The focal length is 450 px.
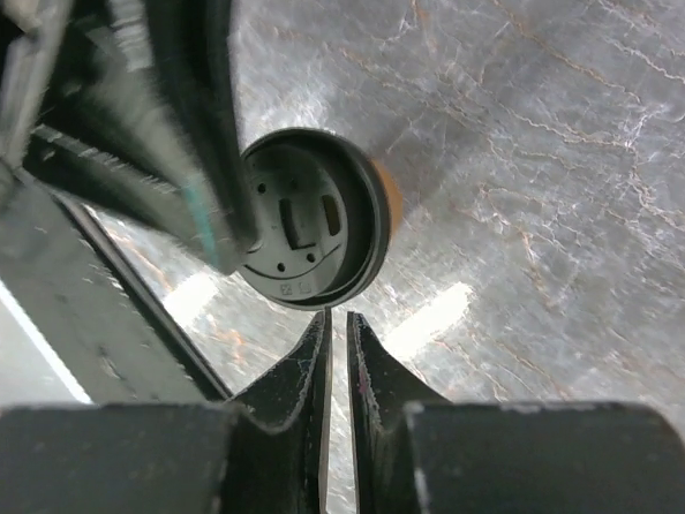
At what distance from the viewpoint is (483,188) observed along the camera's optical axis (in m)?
0.275

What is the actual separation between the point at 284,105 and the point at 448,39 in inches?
4.46

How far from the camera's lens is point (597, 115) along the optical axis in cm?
24.7

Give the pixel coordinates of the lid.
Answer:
[313, 229]

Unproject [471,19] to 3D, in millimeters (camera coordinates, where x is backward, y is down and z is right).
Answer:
(-259, -137, 74)

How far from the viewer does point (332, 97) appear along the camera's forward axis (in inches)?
11.62

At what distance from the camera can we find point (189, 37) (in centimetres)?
13.6

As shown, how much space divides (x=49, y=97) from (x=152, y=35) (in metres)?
0.039

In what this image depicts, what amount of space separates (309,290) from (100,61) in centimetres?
11.9

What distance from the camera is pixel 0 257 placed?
43.4 centimetres

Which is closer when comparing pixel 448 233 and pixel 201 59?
pixel 201 59

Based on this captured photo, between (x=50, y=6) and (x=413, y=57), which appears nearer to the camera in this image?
(x=50, y=6)

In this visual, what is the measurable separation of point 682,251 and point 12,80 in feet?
1.009

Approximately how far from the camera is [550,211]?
0.264 metres

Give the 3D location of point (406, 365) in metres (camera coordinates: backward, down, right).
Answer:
(-0.097, 0.024, 0.014)

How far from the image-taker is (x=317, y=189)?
19.5 centimetres

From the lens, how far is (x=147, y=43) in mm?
115

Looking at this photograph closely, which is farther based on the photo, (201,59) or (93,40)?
(201,59)
